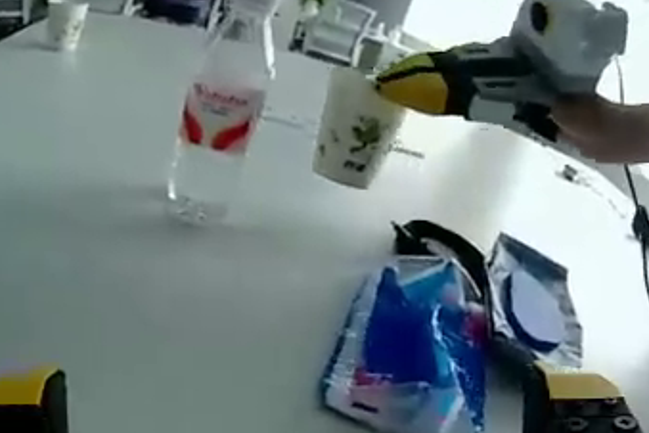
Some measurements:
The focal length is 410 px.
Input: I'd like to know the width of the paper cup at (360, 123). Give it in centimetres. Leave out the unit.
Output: 5.7
